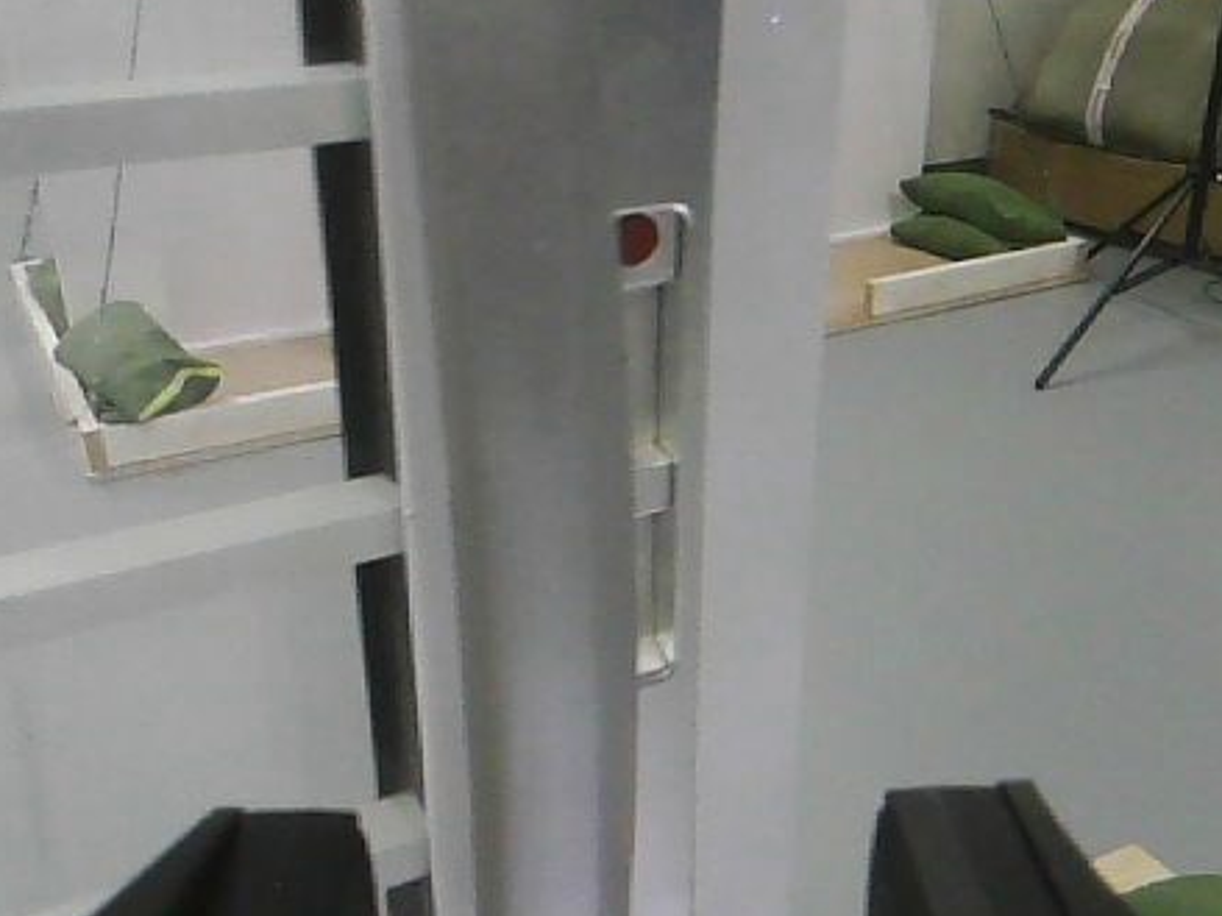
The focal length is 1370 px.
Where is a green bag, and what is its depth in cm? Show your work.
Position in the image: (135, 371)
Opposite edges: (99, 414), (162, 333)
Size in pixels = √((162 - 99)² + (414 - 333)²) = 103 px
Physical size ≈ 1.7 cm
Depth = focal length · physical size / size in pixels = 1370 · 1.7 / 103 = 22.6 cm
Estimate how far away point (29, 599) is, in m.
0.218
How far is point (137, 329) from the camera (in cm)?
21.9
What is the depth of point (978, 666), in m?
1.905
